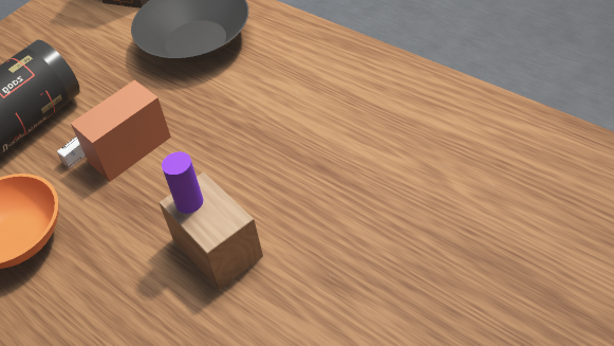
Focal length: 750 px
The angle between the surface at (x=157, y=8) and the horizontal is 48 deg.
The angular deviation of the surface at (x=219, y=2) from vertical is 44 deg.
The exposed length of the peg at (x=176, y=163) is 45mm.
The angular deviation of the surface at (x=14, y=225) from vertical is 90 deg.
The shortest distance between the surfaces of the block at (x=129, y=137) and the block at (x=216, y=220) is 92mm.
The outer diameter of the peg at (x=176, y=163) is 22mm.
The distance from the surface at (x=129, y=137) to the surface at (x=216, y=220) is 141mm.
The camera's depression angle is 49 deg.
